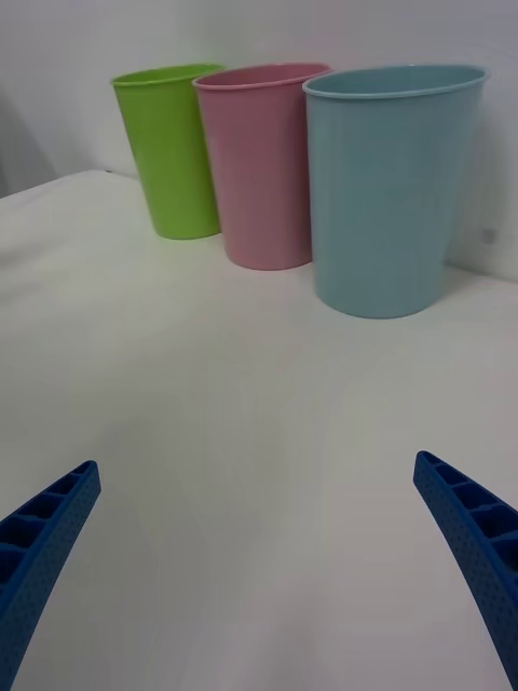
Between the surface at <340, 116> and the surface at <120, 317>, the distance is 32.6 cm.
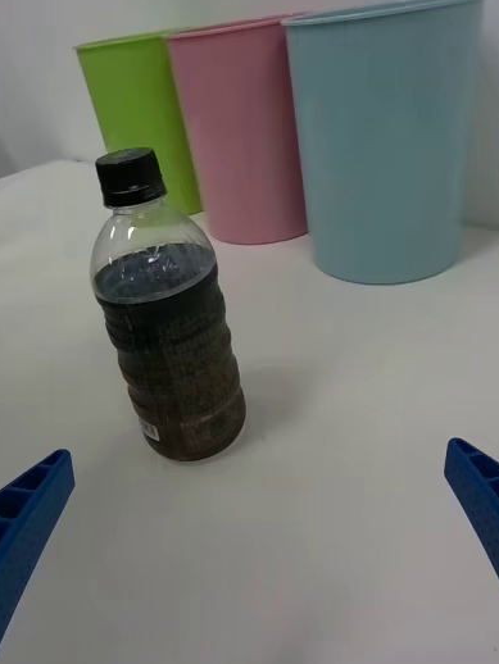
Between the surface at <209, 126> and the surface at <303, 562>, the distance is 42.2 cm.
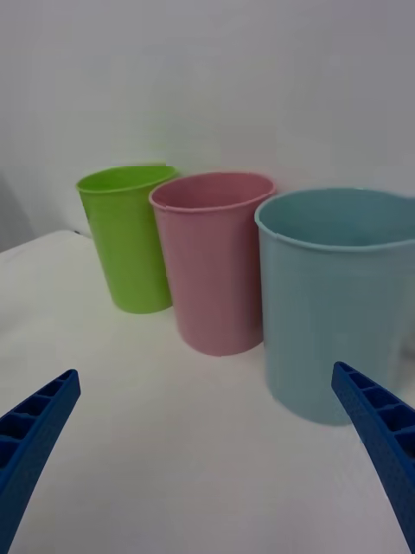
Between the surface at <78, 83> and the surface at <78, 235>, the distance is 38.4 cm.
